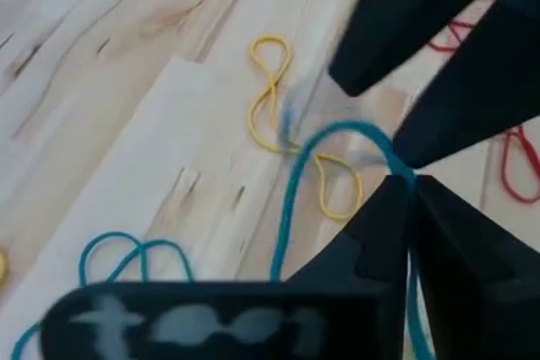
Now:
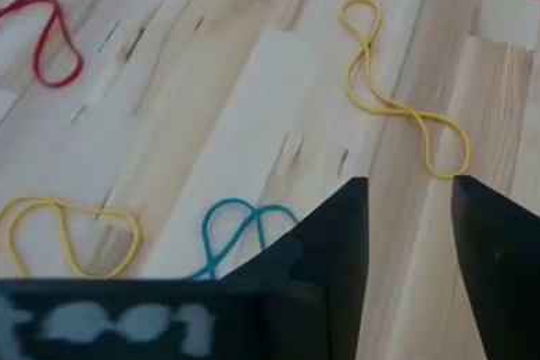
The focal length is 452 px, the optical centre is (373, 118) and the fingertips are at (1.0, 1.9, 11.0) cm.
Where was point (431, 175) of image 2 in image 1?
[323, 215]
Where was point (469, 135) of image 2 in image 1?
[364, 178]
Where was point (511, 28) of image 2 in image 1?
[413, 78]
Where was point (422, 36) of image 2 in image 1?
[329, 79]
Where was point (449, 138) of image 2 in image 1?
[344, 180]
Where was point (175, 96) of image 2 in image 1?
[66, 120]
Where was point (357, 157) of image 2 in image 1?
[253, 194]
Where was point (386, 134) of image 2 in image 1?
[283, 172]
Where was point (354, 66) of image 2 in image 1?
[259, 103]
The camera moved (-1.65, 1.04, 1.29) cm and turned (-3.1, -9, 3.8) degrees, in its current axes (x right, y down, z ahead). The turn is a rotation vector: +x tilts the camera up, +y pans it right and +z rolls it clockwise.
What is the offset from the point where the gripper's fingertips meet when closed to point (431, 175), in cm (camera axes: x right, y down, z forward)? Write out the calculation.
Same point in image 1: (323, 215)
Lens distortion: small
Corrected for the turn = (323, 215) rotated by (3.1, 9, -3.8) degrees = (400, 190)
Shift in x = 400 - 431 = -31 px
Pixels from centre = 400 - 373 = 27 px
Depth = (focal length * move right - pixels from centre * move ahead) / shift = (452 * (-1.65) - 27 * 1.29) / (-31) = (-745.8 - 34.83) / (-31) = -780.63 / (-31) = 25.2 cm
Right of the camera = (x - centre x) * depth / focal length = (431 - 373) * 25.2 / 452 = 3.2 cm
Down from the camera = (y - centre y) * depth / focal length = (175 - 118) * 25.2 / 452 = 3.2 cm
From the fingertips = (right, down, depth) - fingertips = (3.2, 3.2, 25.2) - (1.0, 1.9, 11.0) = (2.2, 1.3, 14.2) cm
Between the fingers? no
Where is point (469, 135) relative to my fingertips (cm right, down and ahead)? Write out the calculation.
Same point in image 1: (364, 178)
Lens distortion: small
Corrected for the turn = (364, 178) rotated by (3.1, 9, -3.8) degrees = (438, 152)
Shift in x = 438 - 469 = -31 px
Pixels from centre = 438 - 373 = 65 px
Depth = (focal length * move right - pixels from centre * move ahead) / shift = (452 * (-1.65) - 65 * 1.29) / (-31) = (-745.8 - 83.85) / (-31) = -829.65 / (-31) = 26.8 cm
Right of the camera = (x - centre x) * depth / focal length = (469 - 373) * 26.8 / 452 = 5.7 cm
Down from the camera = (y - centre y) * depth / focal length = (135 - 118) * 26.8 / 452 = 1.0 cm
From the fingertips = (right, down, depth) - fingertips = (5.7, 1.0, 26.8) - (1.0, 1.9, 11.0) = (4.7, -0.9, 15.8) cm
Between the fingers? no
